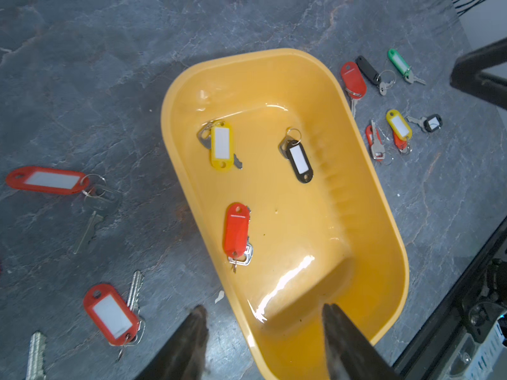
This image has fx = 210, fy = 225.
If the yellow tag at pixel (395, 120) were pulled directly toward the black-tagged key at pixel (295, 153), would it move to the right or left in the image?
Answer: Left.
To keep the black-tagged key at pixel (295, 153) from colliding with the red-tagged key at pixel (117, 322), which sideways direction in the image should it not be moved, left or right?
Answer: Left.
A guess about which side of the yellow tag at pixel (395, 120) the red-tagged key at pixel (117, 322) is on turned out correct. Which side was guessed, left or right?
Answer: Left.
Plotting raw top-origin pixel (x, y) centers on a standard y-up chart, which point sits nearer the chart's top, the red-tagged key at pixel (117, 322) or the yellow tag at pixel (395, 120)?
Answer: The red-tagged key.
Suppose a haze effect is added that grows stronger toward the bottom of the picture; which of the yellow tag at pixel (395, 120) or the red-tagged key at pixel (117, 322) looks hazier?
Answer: The red-tagged key.
